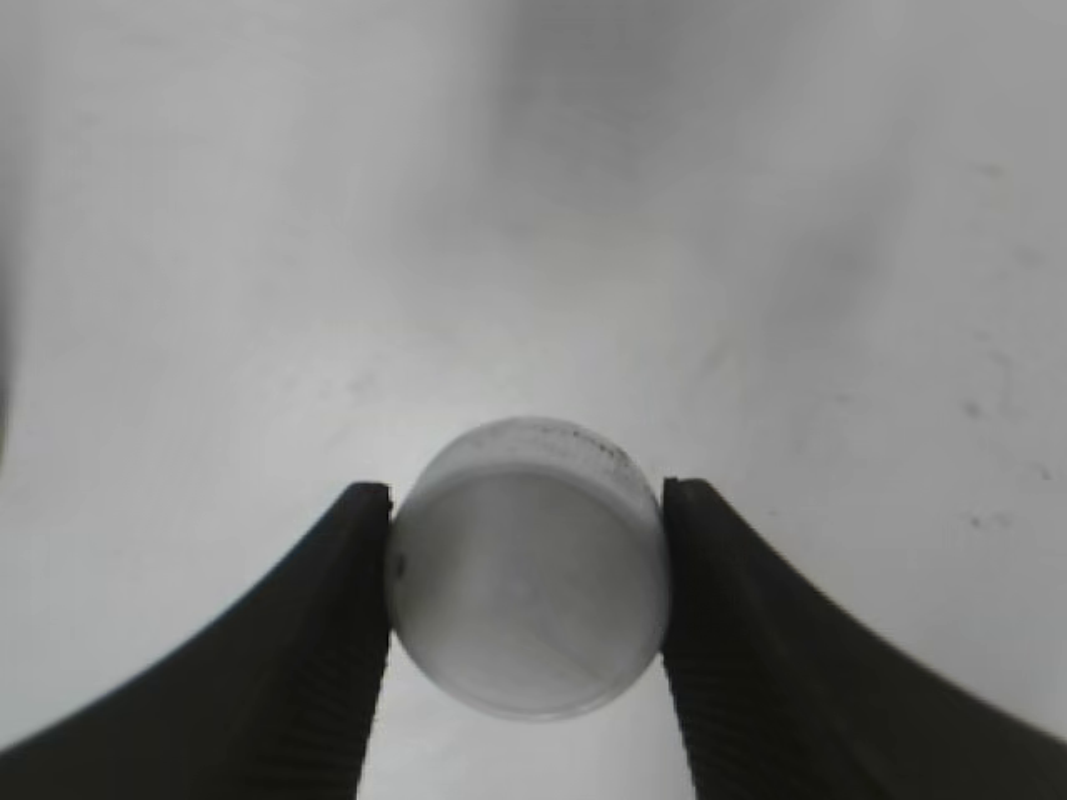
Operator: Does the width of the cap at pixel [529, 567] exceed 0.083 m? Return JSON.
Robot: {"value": false}
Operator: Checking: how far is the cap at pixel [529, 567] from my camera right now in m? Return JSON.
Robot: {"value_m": 0.105}
